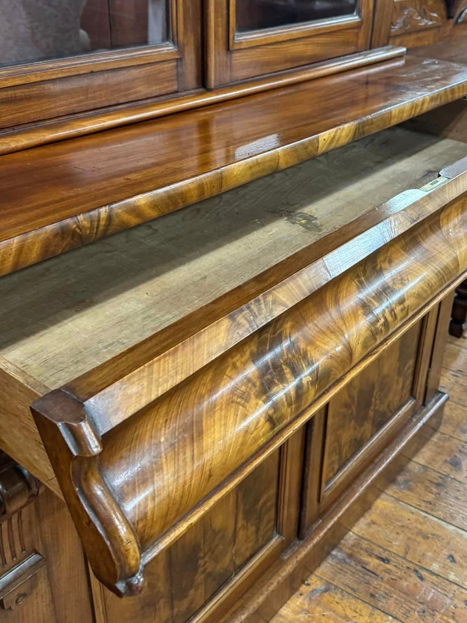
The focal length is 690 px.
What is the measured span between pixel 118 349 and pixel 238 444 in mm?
163

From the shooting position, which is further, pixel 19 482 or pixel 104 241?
pixel 104 241

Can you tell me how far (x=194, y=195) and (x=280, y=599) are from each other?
91 cm

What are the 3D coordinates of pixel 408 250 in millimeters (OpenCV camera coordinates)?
(235, -82, 916)

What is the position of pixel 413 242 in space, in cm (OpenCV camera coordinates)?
(25, -9, 93)

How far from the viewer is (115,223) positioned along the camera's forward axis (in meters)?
0.76

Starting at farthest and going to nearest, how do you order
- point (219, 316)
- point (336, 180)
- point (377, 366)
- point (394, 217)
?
1. point (377, 366)
2. point (336, 180)
3. point (394, 217)
4. point (219, 316)

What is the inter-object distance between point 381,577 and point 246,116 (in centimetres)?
98

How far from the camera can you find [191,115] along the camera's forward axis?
3.45 ft

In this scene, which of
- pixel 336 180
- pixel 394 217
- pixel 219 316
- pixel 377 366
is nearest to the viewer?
pixel 219 316

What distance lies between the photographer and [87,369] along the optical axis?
71 centimetres

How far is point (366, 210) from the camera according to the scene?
1.09m

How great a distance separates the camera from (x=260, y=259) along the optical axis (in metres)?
0.92

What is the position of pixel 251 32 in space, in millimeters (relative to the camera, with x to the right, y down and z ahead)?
(30, -475, 1153)

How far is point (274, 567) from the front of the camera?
1.35 metres

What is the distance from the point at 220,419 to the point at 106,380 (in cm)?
14

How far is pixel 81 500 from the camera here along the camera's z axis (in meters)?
0.56

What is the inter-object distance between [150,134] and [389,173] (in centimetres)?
49

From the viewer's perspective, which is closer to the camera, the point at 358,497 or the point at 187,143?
the point at 187,143

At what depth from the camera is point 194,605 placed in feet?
3.82

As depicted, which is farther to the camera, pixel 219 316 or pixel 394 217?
pixel 394 217

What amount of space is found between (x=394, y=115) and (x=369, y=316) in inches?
18.2

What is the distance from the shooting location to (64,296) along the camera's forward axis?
0.83m
